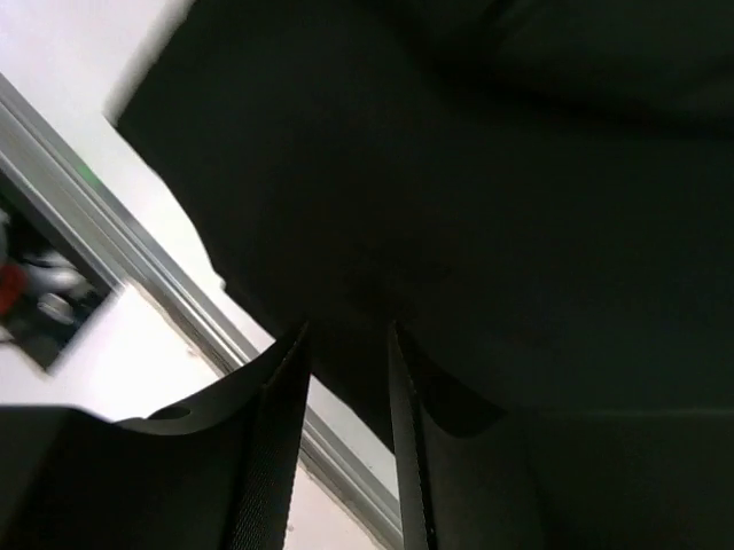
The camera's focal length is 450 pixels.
<question>the surface at (320, 305) or the surface at (231, 400) nearer to camera</question>
<answer>the surface at (231, 400)</answer>
<question>the surface at (569, 334) or the surface at (632, 16) nearer to camera</question>
<answer>the surface at (632, 16)</answer>
<question>What is the distance between the camera and the surface at (221, 127) (centimetres)?</question>
<answer>20.7 cm</answer>
<question>What's the distance from my viewpoint to the surface at (487, 180) (centimetres)?</question>
<answer>18.2 cm</answer>
<question>what depth is the surface at (599, 353) at
Use centimetres.</question>
<answer>18.9 cm</answer>
<question>What is the distance between the surface at (487, 180) and the surface at (632, 16), measured point to point (centimetres)?</question>
<answer>7.3 cm</answer>
